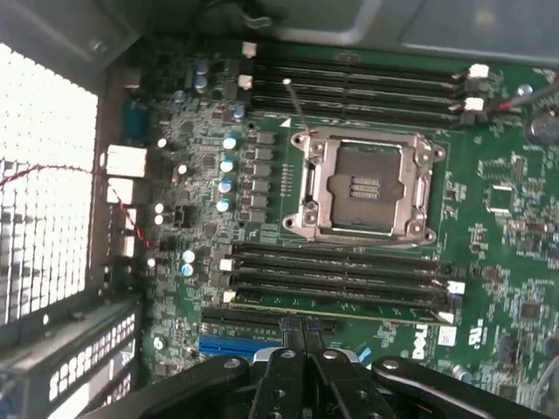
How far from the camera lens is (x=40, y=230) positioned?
0.162 m

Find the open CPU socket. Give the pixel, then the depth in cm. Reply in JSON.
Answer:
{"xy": [367, 187], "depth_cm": 23.1}

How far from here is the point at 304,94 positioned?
22.8 cm

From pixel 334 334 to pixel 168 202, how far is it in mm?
146

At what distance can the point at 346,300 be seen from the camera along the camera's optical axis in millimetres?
234

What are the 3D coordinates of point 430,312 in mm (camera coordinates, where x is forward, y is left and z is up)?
(231, -103, -67)

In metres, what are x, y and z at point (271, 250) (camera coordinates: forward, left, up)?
(0.230, 0.005, -0.025)

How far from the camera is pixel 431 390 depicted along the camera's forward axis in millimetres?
84

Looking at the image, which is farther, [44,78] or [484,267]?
[484,267]

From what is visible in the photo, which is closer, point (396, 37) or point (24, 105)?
point (24, 105)

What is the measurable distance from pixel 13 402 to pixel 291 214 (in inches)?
6.60

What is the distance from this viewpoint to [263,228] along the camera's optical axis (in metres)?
0.235

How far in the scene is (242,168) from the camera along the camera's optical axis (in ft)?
0.767

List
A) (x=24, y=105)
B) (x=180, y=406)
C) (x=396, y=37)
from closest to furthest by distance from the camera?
1. (x=180, y=406)
2. (x=24, y=105)
3. (x=396, y=37)

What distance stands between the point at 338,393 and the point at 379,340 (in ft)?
0.564

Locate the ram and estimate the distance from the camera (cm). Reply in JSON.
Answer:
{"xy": [349, 307], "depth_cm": 23.6}

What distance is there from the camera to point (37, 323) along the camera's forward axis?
16.4 centimetres

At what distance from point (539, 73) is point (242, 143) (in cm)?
20.4

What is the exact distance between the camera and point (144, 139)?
232mm

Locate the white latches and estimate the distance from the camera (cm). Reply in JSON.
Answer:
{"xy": [229, 298], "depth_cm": 21.7}
